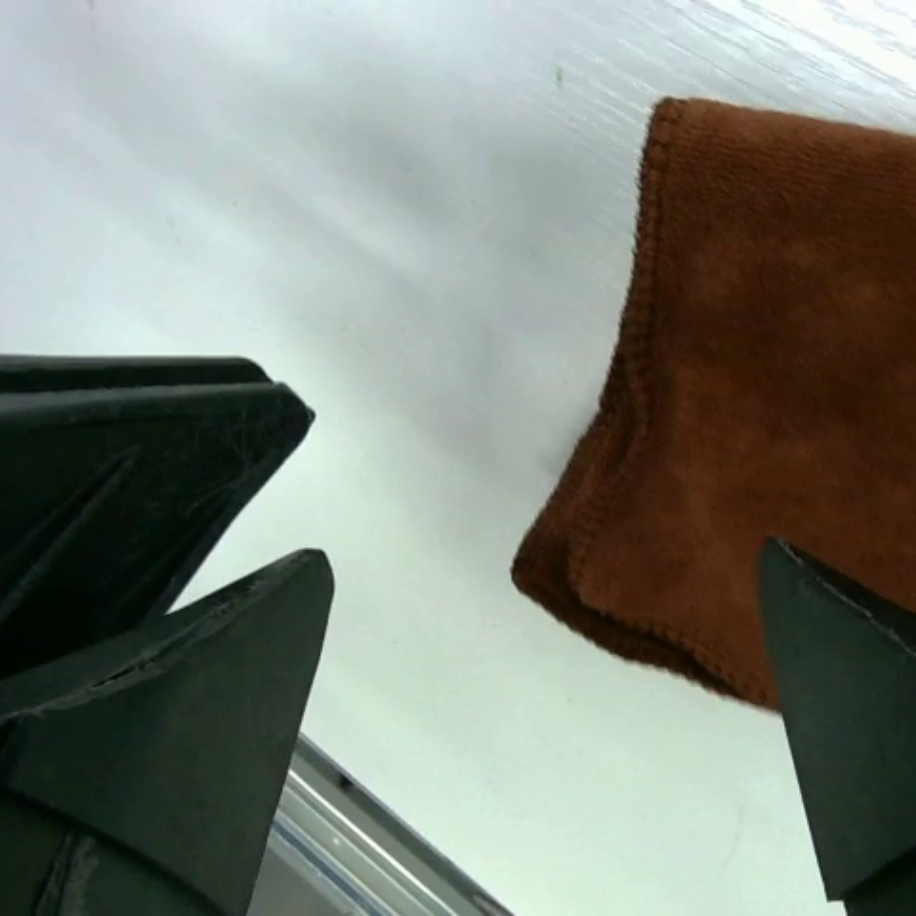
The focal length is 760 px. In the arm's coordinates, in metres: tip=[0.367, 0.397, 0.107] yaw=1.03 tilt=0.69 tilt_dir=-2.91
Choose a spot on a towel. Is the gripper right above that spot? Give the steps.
Towel: at (869, 365)
Going straight down, the gripper lands at: (663, 458)
Offset right in the image ≈ 0.046 m
Offset up in the image ≈ 0.030 m
Image right, in the arm's axes = (cos(yaw), sin(yaw)) = (cos(1.03), sin(1.03)) = (0.515, 0.857)
Image up, in the arm's axes = (-sin(yaw), cos(yaw)) = (-0.857, 0.515)
Move = offset right · image right + offset up · image up = 0.046 · (0.515, 0.857) + 0.030 · (-0.857, 0.515) = (-0.002, 0.055) m
Target = tip + move = (0.367, 0.397) + (-0.002, 0.055) = (0.365, 0.452) m
Distance to move = √((-0.002)² + 0.055²) = 0.055 m
Lined up (within 0.02 m)? 0.055 ≥ 0.02, so no
